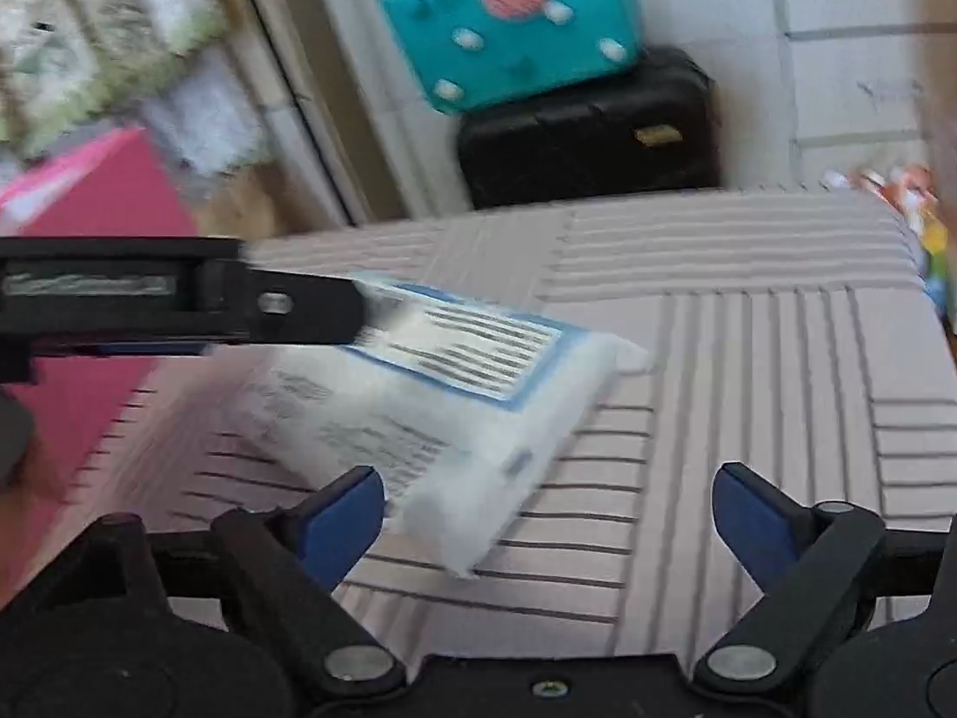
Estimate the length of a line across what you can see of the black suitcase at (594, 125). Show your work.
Physical size ≈ 32.7 cm
Edges: (457, 138), (714, 114)
Apparent size = √((714 - 457)² + (138 - 114)²) = 258 px
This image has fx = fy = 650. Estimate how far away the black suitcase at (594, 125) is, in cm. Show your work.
Distance from the camera = focal length × physical size / apparent size = 650 × 32.7 / 258 = 82.4 cm
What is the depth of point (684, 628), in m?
0.141
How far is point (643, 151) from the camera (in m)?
0.781
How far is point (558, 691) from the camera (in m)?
0.061
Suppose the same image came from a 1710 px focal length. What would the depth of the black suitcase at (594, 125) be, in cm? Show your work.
Distance from the camera = focal length × physical size / apparent size = 1710 × 32.7 / 258 = 216.7 cm
